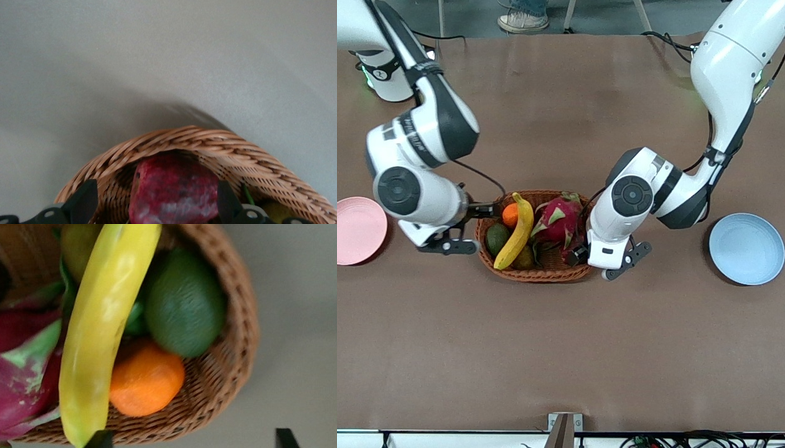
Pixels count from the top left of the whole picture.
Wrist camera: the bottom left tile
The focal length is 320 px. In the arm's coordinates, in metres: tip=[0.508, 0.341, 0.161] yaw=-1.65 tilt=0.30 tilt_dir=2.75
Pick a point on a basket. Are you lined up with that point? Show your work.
Basket: pixel (225, 355)
Spot straight below the gripper: (212, 349)
Offset right in the picture: about 0.009 m
Offset up in the picture: about -0.015 m
Picture right, in the arm's axes = (cos(yaw), sin(yaw)) = (cos(-1.65), sin(-1.65)) = (-0.079, -0.997)
Picture up, in the arm's axes = (-sin(yaw), cos(yaw)) = (0.997, -0.079)
Move = offset right * picture right + offset up * picture up = 0.009 * (-0.079, -0.997) + (-0.015) * (0.997, -0.079) = (-0.016, -0.008) m
New position = tip + move = (0.508, 0.341) + (-0.016, -0.008) = (0.492, 0.333) m
Distance to move = sqrt((-0.016)^2 + (-0.008)^2) = 0.018 m
Lined up (within 0.02 m)? 0.018 < 0.02, so yes
